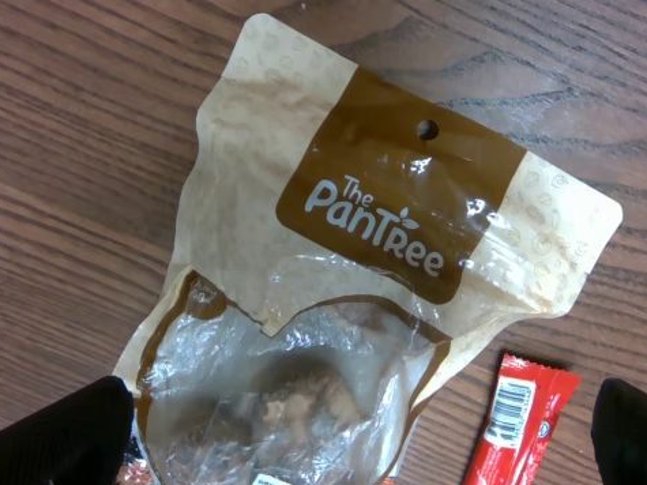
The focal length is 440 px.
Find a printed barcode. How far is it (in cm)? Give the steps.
Pixel: (514, 394)
Edge pixels: (493, 408), (527, 416)
Size in the image = sqrt((527 - 493)^2 + (416 - 408)^2) = 35 px
Real size ≈ 1.5 cm
Depth = focal length * real size / size in the image = 440 * 1.5 / 35 = 18.9 cm
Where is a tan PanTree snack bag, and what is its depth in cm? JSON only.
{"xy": [384, 233], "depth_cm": 15.4}
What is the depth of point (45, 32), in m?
0.166
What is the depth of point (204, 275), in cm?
17.8
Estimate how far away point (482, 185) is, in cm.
15.7
